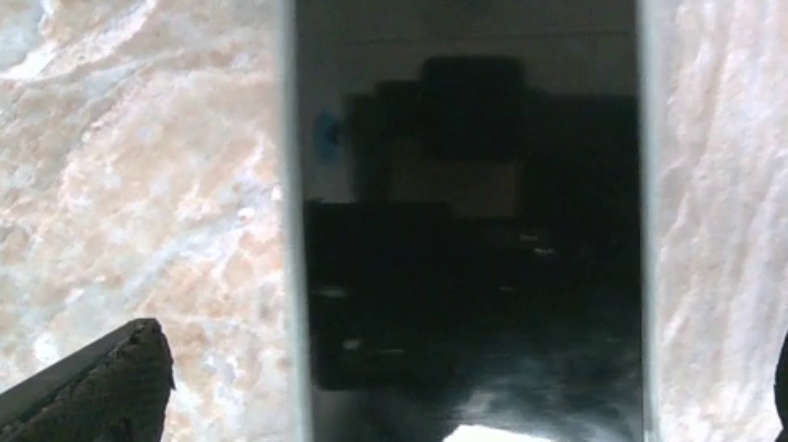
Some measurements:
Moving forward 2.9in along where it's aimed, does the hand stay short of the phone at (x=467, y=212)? no
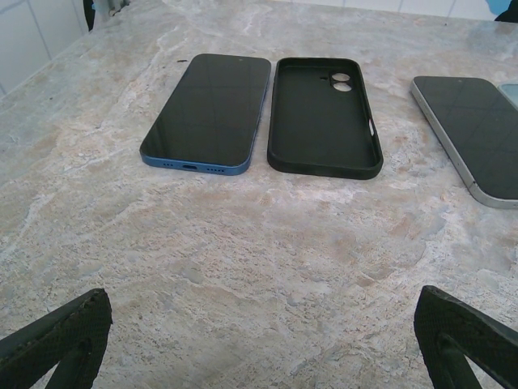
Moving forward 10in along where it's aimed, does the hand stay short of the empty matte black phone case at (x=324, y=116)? no
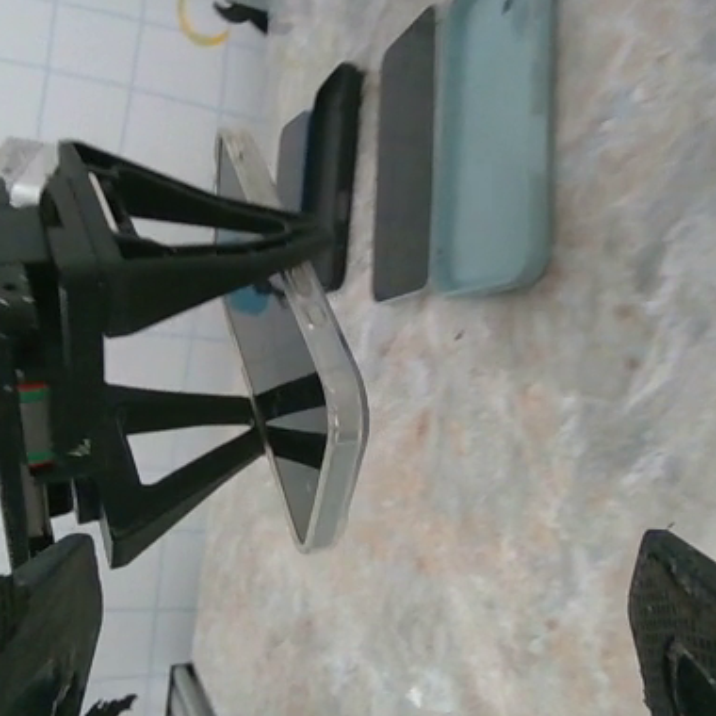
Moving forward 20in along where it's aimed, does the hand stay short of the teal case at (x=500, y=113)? no
